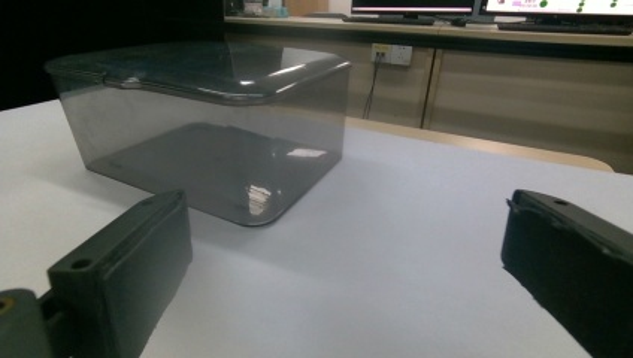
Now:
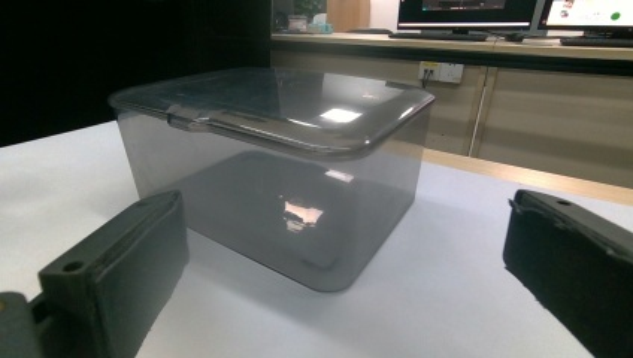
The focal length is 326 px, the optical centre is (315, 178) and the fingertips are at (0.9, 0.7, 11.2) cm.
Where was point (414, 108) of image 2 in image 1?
[330, 69]
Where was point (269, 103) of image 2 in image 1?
[196, 65]
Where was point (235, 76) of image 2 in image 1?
[172, 47]
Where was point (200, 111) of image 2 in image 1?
[132, 72]
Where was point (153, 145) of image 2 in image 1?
[93, 110]
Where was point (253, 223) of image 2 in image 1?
[187, 173]
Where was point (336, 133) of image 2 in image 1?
[251, 84]
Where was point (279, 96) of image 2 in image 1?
[207, 60]
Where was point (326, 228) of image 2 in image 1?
[248, 170]
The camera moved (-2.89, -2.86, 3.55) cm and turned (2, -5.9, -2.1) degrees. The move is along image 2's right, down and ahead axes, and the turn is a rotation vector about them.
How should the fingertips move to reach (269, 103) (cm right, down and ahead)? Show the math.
Match in image 1: (196, 65)
Lens distortion: small
With the camera's turn undone = (196, 65) rotated by (-2, 5.9, 2.1) degrees = (238, 77)
Parallax in x = 238 − 269 = -31 px
Pixels from centre = 238 − 315 = -77 px
Depth = (focal length × move right − pixels from centre × move ahead) / parallax = (326 × (-2.89) − (-77) × 3.55) / (-31) = (-942.14 − (-273.35)) / (-31) = -668.79 / (-31) = 21.6 cm
Right of the camera = (x − centre x) × depth / focal length = (269 − 315) × 21.6 / 326 = -3.0 cm
Down from the camera = (y − centre y) × depth / focal length = (103 − 178) × 21.6 / 326 = -5.0 cm
Offset = (right, down, depth) − fingertips = (-3.0, -5.0, 21.6) − (0.9, 0.7, 11.2) = (-3.9, -5.7, 10.4) cm
Between the fingers? no
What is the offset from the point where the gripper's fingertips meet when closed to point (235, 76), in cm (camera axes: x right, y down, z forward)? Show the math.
Match in image 1: (172, 47)
Lens distortion: small
With the camera's turn undone = (172, 47) rotated by (-2, 5.9, 2.1) degrees = (216, 60)
Parallax in x = 216 − 235 = -19 px
Pixels from centre = 216 − 315 = -99 px
Depth = (focal length × move right − pixels from centre × move ahead) / parallax = (326 × (-2.89) − (-99) × 3.55) / (-19) = (-942.14 − (-351.45)) / (-19) = -590.69 / (-19) = 31.1 cm
Right of the camera = (x − centre x) × depth / focal length = (235 − 315) × 31.1 / 326 = -7.6 cm
Down from the camera = (y − centre y) × depth / focal length = (76 − 178) × 31.1 / 326 = -9.7 cm
Offset = (right, down, depth) − fingertips = (-7.6, -9.7, 31.1) − (0.9, 0.7, 11.2) = (-8.5, -10.4, 19.9) cm
Between the fingers? no
